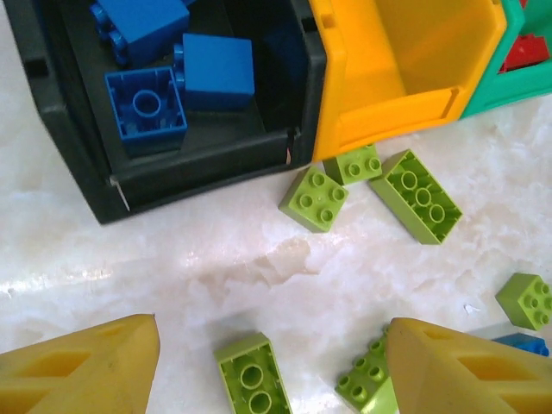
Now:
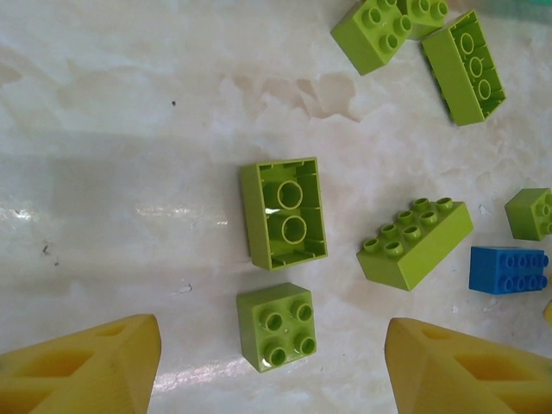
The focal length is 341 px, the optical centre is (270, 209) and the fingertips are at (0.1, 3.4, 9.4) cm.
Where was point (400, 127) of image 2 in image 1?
[361, 263]
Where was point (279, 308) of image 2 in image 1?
out of view
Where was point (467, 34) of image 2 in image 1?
[407, 172]
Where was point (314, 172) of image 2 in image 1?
[270, 352]
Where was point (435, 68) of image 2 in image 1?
[387, 201]
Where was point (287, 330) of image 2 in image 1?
out of view
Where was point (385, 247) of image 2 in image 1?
[352, 392]
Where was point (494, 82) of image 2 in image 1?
[446, 203]
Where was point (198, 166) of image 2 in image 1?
[180, 357]
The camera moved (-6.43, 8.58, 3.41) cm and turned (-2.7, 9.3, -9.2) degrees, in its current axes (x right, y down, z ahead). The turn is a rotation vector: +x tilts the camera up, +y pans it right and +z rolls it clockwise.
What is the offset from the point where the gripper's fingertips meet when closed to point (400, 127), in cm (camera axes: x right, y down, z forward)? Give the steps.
Match in image 1: (361, 263)
Lens distortion: small
Corrected for the turn = (361, 263) rotated by (2.7, -9.3, 9.2) degrees = (295, 254)
Parallax in y = 254 - 127 = 127 px
Pixels from centre = 254 - 209 = 45 px
Depth = (focal length * move down - pixels from centre * move ahead) / parallax = (341 * 8.58 - 45 * 3.41) / 127 = (2925.78 - 153.45) / 127 = 2772.33 / 127 = 21.8 cm
Right of the camera = (x - centre x) * depth / focal length = (400 - 270) * 21.8 / 341 = 8.3 cm
Down from the camera = (y - centre y) * depth / focal length = (127 - 209) * 21.8 / 341 = -5.2 cm
From the fingertips = (right, down, depth) - fingertips = (8.3, -5.2, 21.8) - (0.1, 3.4, 9.4) = (8.2, -8.6, 12.4) cm
Is that point where the fingertips would close? no
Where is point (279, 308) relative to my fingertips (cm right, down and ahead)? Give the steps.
Match in image 1: out of view, so can't triangulate
Estimated depth ~ 15.6 cm
Right of the camera = (x - centre x) * depth / focal length = (279 - 270) * 15.6 / 341 = 0.4 cm
Down from the camera = (y - centre y) * depth / focal length = (308 - 209) * 15.6 / 341 = 4.5 cm
From the fingertips = (right, down, depth) - fingertips = (0.4, 4.5, 15.6) - (0.1, 3.4, 9.4) = (0.3, 1.1, 6.2) cm
Is that point where the fingertips would close? no
